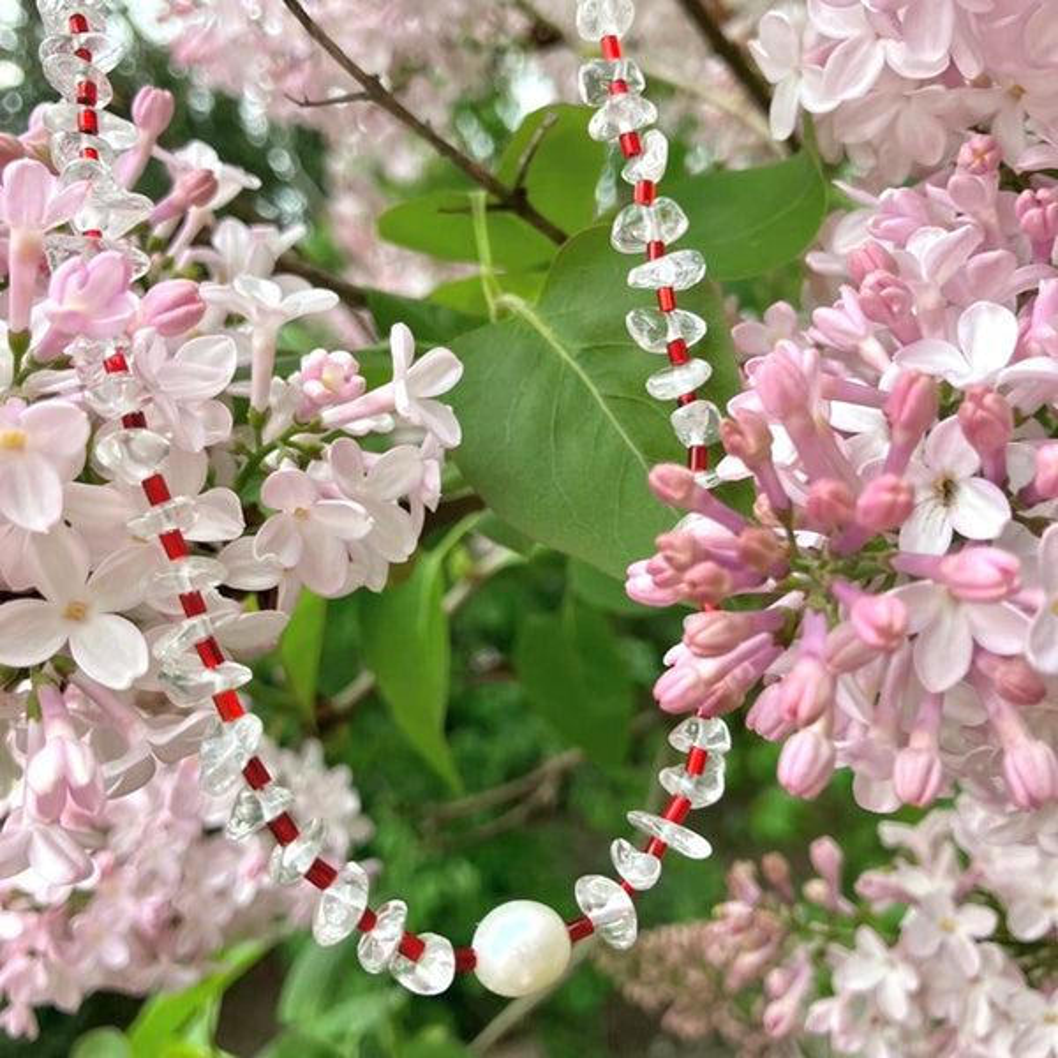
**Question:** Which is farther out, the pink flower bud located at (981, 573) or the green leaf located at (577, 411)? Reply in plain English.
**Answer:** Seen from the camera, of the pink flower bud located at (981, 573) and the green leaf located at (577, 411) the further one is the green leaf.

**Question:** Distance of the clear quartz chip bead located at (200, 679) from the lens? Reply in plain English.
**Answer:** In camera coordinates, the clear quartz chip bead located at (200, 679) has a depth of 8.2 in.

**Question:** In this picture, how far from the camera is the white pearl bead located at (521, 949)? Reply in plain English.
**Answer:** The range from the camera to the white pearl bead located at (521, 949) is 8.6 in.

